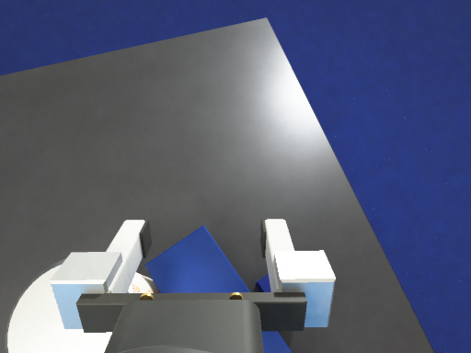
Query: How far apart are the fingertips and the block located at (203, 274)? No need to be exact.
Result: 7 cm
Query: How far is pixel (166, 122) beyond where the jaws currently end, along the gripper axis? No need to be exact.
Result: 21 cm
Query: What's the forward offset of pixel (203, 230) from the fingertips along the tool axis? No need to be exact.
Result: 6 cm
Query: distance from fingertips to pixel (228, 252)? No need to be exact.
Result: 13 cm
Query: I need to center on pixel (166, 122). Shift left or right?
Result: left
